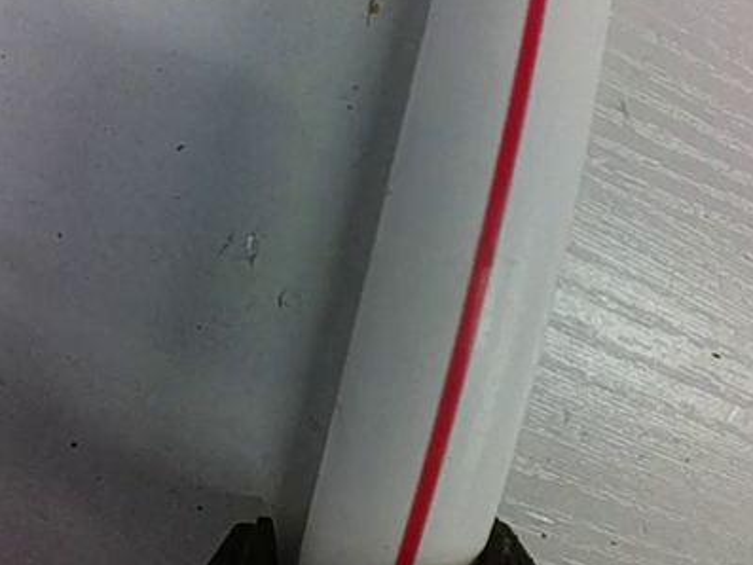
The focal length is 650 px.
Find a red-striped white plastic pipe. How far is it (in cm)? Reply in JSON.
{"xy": [458, 292], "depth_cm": 8.7}
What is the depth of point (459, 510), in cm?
8.4
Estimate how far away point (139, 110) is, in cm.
9.8
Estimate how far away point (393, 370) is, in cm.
8.8
